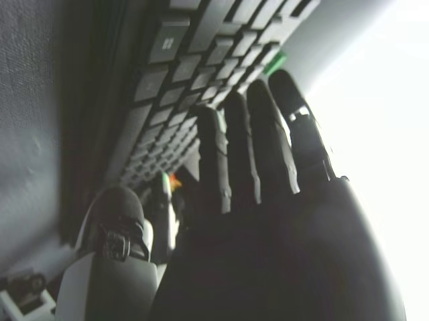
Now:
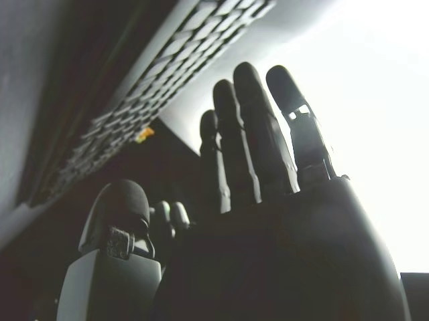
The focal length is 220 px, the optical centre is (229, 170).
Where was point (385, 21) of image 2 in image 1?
[387, 76]
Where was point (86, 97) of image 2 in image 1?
[87, 183]
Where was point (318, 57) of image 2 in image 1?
[325, 113]
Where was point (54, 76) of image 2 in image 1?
[65, 173]
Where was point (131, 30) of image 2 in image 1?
[99, 150]
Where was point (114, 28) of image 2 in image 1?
[89, 151]
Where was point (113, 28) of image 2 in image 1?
[88, 151]
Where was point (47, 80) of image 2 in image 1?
[60, 177]
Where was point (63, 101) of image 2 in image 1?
[75, 185]
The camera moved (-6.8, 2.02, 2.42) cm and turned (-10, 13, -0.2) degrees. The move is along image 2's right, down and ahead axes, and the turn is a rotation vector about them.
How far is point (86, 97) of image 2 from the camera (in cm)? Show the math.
Match in image 1: (87, 183)
Lens distortion: small
With the camera's turn undone = (87, 183) rotated by (10, -13, 0.2) degrees = (1, 142)
Disparity in x = 1 − 86 = -85 px
Pixels from centre = 1 − 229 = -228 px
Depth = (focal length × move right − pixels from centre × move ahead) ÷ disparity = (220 × (-6.8) − (-228) × 2.42) ÷ (-85) = (-1496 − (-551.76)) ÷ (-85) = -944.24 ÷ (-85) = 11.1 cm
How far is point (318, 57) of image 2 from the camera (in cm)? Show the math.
Match in image 1: (325, 113)
Lens distortion: small
With the camera's turn undone = (325, 113) rotated by (10, -13, 0.2) degrees = (274, 76)
Disparity in x = 274 − 318 = -44 px
Pixels from centre = 274 − 229 = 45 px
Depth = (focal length × move right − pixels from centre × move ahead) ÷ disparity = (220 × (-6.8) − 45 × 2.42) ÷ (-44) = (-1496 − 108.9) ÷ (-44) = -1604.9 ÷ (-44) = 36.5 cm
